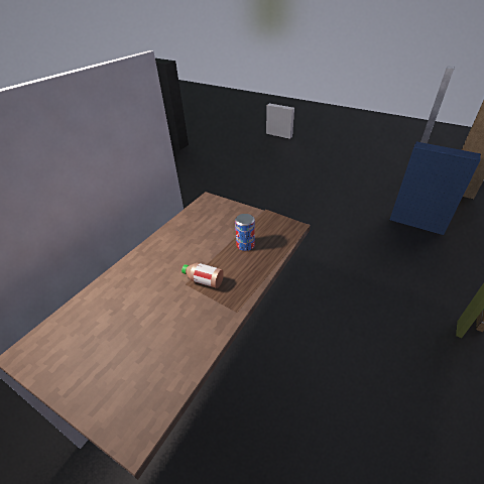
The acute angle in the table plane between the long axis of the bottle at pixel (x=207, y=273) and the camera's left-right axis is 22°.
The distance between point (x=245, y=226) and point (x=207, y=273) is 20.5 centimeters.
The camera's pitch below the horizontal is 41°.
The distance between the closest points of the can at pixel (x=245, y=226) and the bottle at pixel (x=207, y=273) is 14.1 centimeters.
